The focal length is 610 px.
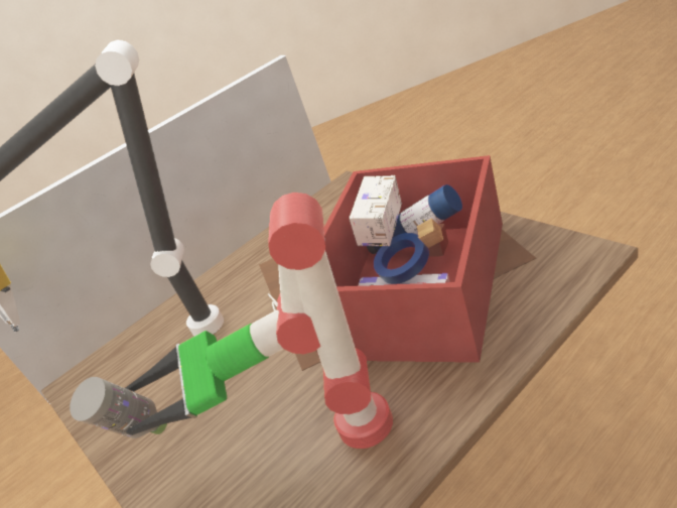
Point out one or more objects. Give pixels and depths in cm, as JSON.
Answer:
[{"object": "box", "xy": [376, 211], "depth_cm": 114.5}, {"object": "bottle", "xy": [112, 407], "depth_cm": 88.6}, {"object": "cube", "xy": [429, 233], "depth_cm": 117.0}]

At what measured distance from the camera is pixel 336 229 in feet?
4.022

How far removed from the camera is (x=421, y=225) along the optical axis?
1.195 m

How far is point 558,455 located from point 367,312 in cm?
112.4

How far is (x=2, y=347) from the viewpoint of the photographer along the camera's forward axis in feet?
4.569

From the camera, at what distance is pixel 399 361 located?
1088 millimetres

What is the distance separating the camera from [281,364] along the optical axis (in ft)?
3.873

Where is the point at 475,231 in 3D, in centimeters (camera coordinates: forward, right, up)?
(105.1, 23.6, 3.9)

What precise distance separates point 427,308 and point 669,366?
4.476ft

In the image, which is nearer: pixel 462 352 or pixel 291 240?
pixel 291 240

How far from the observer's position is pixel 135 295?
5.131ft

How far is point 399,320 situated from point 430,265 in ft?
0.925

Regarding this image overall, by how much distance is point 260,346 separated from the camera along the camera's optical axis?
0.871 m

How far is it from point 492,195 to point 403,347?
0.377m

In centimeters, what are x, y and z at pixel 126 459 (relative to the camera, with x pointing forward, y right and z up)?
(110.7, -37.9, -36.7)

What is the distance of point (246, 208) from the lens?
5.594 feet

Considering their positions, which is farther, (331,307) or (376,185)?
(376,185)

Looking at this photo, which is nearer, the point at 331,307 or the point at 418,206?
the point at 331,307
